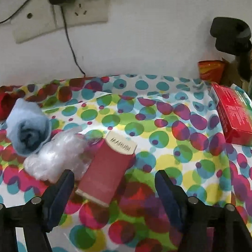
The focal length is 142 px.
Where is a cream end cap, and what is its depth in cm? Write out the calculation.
Pixel: (121, 143)
Edge pixels: (106, 137), (134, 151)
Size in pixels = √((134 - 106)² + (151 - 137)²) = 31 px
True size ≈ 2.8 cm
Distance from the camera = focal length · true size / size in pixels = 142 · 2.8 / 31 = 12.8 cm
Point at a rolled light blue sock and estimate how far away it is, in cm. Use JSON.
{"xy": [30, 128], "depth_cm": 13.2}
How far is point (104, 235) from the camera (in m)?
0.100
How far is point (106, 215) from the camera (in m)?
0.113
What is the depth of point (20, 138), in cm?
12.5
